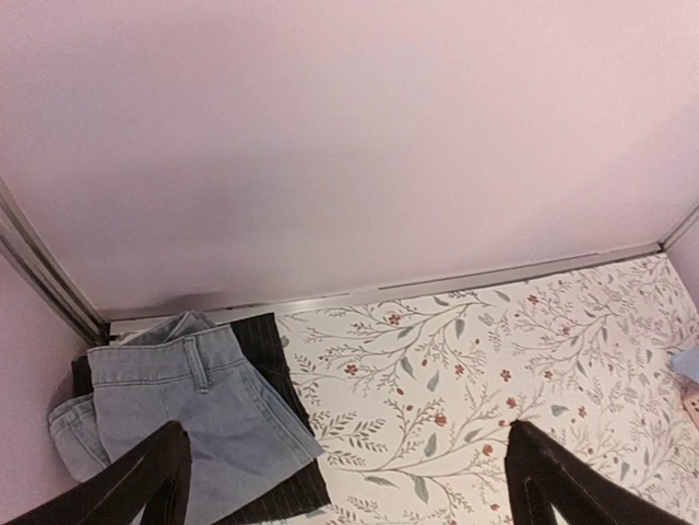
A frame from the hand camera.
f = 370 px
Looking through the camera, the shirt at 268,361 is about 41.4 cm away.
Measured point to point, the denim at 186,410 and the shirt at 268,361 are 11.5 cm apart.
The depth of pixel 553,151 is 36.7 cm.
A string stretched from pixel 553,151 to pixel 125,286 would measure 52.1 cm.
